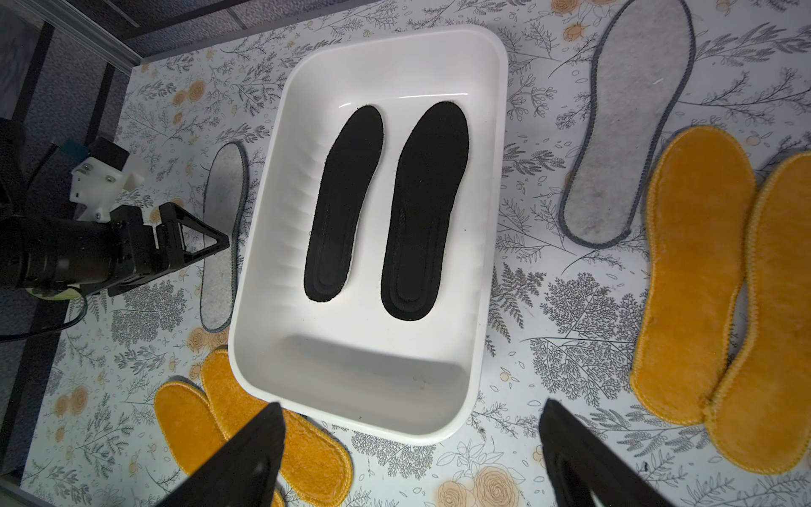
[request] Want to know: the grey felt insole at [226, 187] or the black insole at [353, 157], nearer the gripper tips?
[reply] the black insole
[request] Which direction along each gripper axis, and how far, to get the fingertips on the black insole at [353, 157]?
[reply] 7.0 cm to the left, 3.3 cm up and 29.8 cm forward
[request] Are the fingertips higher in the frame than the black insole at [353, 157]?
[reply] no
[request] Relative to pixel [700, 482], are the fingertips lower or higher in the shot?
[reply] higher
